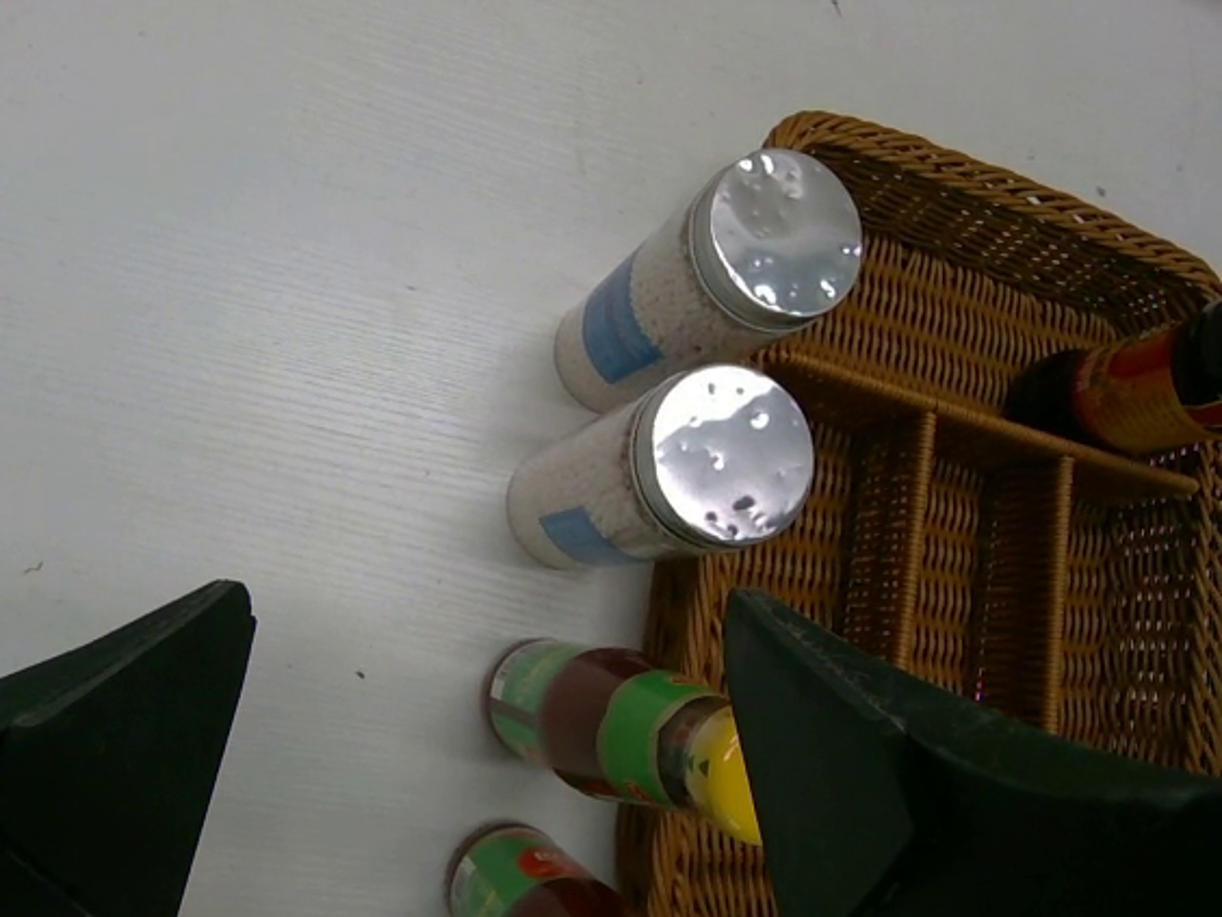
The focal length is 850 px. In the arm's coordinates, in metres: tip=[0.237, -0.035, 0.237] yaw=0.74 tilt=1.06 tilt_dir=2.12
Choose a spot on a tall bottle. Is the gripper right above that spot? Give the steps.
Tall bottle: at (631, 733)
Where the gripper would land: (337, 623)
Offset right in the image ≈ 0.069 m
Offset up in the image ≈ -0.033 m
Image right, in the arm's axes = (cos(yaw), sin(yaw)) = (cos(0.74), sin(0.74)) = (0.738, 0.674)
Image up, in the arm's axes = (-sin(yaw), cos(yaw)) = (-0.674, 0.738)
Move = offset right × image right + offset up × image up = 0.069 × (0.738, 0.674) + (-0.033) × (-0.674, 0.738) = (0.073, 0.022) m
New position = tip + move = (0.237, -0.035) + (0.073, 0.022) = (0.310, -0.013) m
Distance to move = √(0.073² + 0.022²) = 0.076 m
Lined up (within 0.02 m)? 0.076 ≥ 0.02, so no
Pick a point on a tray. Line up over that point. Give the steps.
Tray: at (1028, 566)
Where the gripper would land: (337, 623)
Offset right in the image ≈ 0.334 m
Offset up in the image ≈ 0.029 m
Image right, in the arm's axes = (cos(yaw), sin(yaw)) = (cos(0.74), sin(0.74)) = (0.738, 0.674)
Image up, in the arm's axes = (-sin(yaw), cos(yaw)) = (-0.674, 0.738)
Move = offset right × image right + offset up × image up = 0.334 × (0.738, 0.674) + 0.029 × (-0.674, 0.738) = (0.227, 0.247) m
New position = tip + move = (0.237, -0.035) + (0.227, 0.247) = (0.464, 0.212) m
Distance to move = √(0.227² + 0.247²) = 0.335 m
Lined up to begin with (within 0.02 m)? 0.335 ≥ 0.02, so no
